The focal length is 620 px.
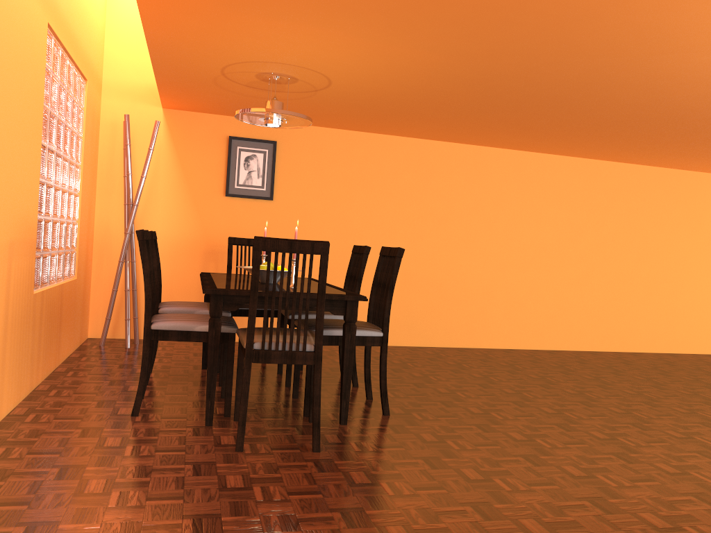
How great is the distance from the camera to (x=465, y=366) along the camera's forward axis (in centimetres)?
434

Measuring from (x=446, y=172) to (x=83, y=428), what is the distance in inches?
140

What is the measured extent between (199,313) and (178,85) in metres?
1.51

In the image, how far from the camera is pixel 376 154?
4962mm

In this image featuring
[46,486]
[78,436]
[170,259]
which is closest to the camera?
[46,486]

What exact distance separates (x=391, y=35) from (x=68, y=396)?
2.21 meters

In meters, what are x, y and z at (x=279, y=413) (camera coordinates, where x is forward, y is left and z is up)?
(2.83, 0.35, -0.68)

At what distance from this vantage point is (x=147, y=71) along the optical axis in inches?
177

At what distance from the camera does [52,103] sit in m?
3.06

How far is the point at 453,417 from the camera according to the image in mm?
2968

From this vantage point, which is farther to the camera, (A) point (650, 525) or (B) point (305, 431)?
(B) point (305, 431)

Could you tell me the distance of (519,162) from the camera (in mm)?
5287

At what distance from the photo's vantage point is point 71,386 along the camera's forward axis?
3.05m

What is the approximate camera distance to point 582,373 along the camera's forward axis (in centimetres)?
439

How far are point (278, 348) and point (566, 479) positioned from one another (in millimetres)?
1157

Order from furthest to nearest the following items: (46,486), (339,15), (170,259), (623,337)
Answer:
(623,337)
(170,259)
(339,15)
(46,486)

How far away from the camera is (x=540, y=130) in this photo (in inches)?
174

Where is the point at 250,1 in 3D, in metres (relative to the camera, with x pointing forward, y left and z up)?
(2.40, 0.41, 1.03)

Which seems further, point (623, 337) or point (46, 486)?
point (623, 337)

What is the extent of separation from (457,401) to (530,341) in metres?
2.32

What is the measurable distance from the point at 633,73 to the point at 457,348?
2768 mm

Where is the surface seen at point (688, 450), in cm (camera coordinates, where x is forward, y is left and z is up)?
(269, -145, -80)

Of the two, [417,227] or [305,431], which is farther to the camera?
[417,227]
